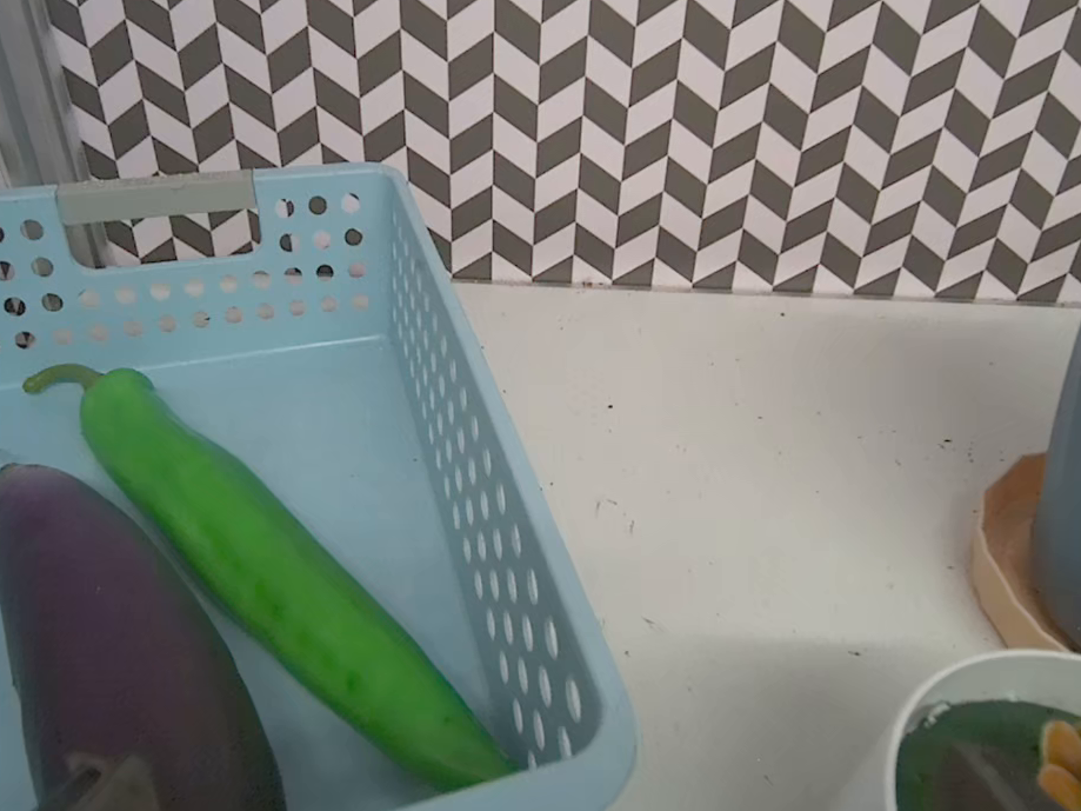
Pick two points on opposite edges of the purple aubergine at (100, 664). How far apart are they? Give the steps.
Actual size ≈ 5.8 cm
Edges: (16, 685), (219, 635)
Size in pixels = √((219 - 16)² + (685 - 635)²) = 209 px
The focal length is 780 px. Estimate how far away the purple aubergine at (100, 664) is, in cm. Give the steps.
Distance from the camera = focal length · actual size / size in pixels = 780 · 5.8 / 209 = 21.6 cm
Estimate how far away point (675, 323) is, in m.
0.44
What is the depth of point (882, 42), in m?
0.42
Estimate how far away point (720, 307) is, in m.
0.45
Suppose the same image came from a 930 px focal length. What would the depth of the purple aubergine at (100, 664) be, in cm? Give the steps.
Distance from the camera = focal length · actual size / size in pixels = 930 · 5.8 / 209 = 25.8 cm
